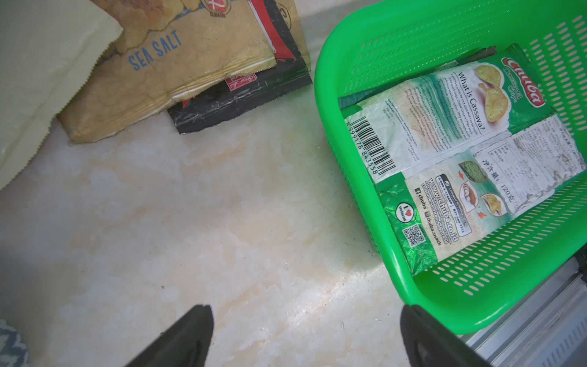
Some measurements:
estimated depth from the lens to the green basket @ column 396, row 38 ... 19 centimetres
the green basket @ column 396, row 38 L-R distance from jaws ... 9 centimetres right
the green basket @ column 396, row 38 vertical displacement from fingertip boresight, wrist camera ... 12 centimetres up
